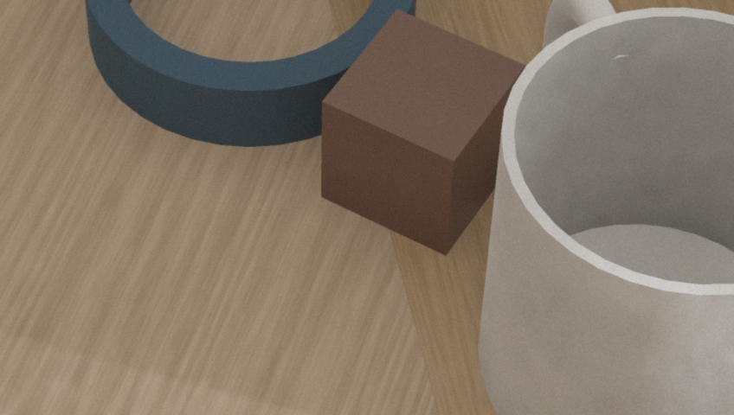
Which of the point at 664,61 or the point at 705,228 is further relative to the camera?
the point at 705,228

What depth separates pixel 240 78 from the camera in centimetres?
61.9

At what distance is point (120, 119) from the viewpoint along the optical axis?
640 millimetres

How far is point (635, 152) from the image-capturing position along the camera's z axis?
59.0 centimetres

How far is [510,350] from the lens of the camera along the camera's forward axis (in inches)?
21.76

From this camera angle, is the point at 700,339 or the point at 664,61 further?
the point at 664,61

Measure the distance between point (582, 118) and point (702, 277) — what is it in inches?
2.49

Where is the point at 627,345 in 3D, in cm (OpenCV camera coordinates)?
(6.1, 3.2, 51.5)

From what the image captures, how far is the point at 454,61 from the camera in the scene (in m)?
0.602

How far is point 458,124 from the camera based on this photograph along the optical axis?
58.8 centimetres

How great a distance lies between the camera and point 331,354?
589 mm

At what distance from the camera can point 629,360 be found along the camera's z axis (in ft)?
1.703

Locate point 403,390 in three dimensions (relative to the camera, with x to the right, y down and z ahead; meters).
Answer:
(0.010, 0.048, 0.583)

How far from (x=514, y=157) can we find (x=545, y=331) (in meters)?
0.044

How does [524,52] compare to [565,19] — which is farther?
[524,52]

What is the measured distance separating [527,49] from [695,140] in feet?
0.298

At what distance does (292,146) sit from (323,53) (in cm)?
2.9
